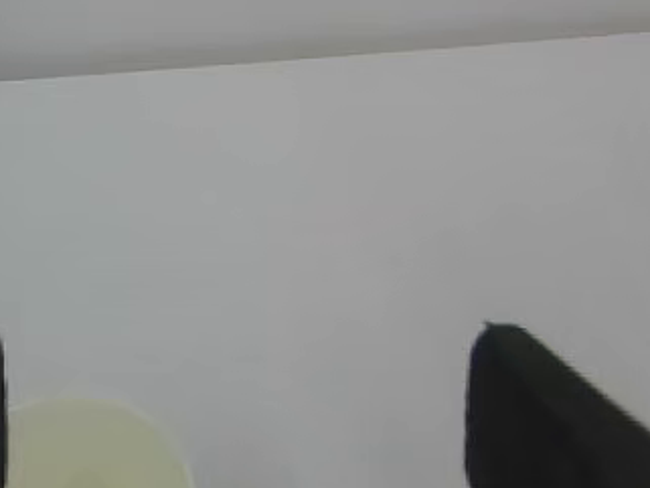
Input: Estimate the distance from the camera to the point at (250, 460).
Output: about 381 millimeters
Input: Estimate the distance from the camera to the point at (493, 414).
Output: about 113 millimeters
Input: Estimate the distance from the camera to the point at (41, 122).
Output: about 514 millimeters
